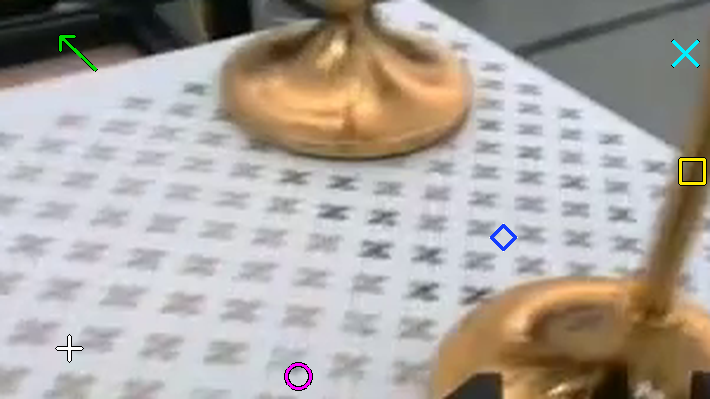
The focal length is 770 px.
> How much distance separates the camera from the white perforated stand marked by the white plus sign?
roughly 14.4 centimetres
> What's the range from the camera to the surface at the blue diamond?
roughly 16.8 centimetres
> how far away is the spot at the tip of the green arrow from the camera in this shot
roughly 51.9 centimetres
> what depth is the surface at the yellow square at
roughly 9.4 centimetres
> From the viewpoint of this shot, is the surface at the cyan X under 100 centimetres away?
no
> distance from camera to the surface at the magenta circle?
roughly 13.7 centimetres
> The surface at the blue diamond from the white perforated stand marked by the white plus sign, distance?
roughly 8.7 centimetres
